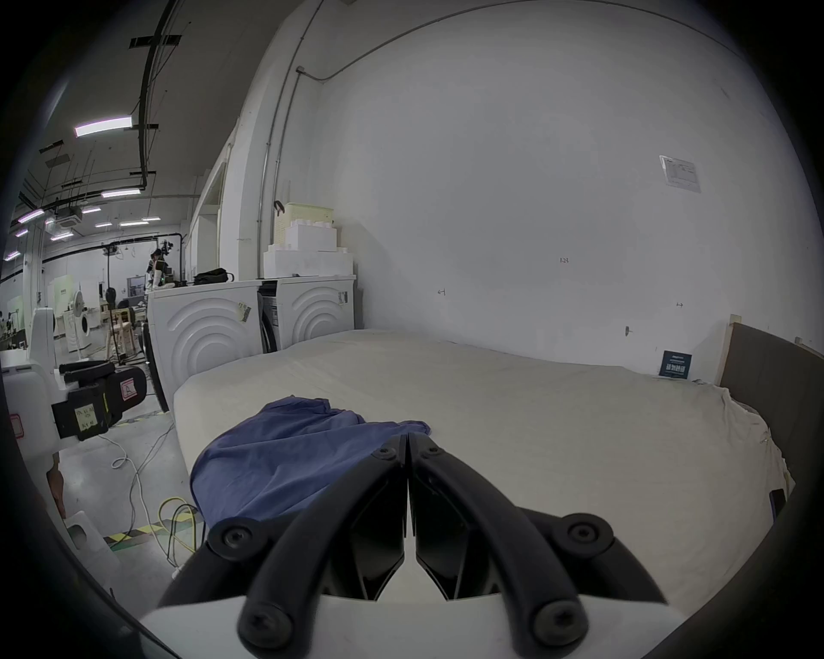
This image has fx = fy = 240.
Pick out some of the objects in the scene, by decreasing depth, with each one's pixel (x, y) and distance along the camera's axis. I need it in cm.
white washing machine: [298, 309]; 123.8 cm
white foam box: [299, 236]; 122.3 cm
white foam box: [277, 263]; 113.4 cm
black bag: [219, 275]; 105.2 cm
blue cloth: [275, 462]; 36.5 cm

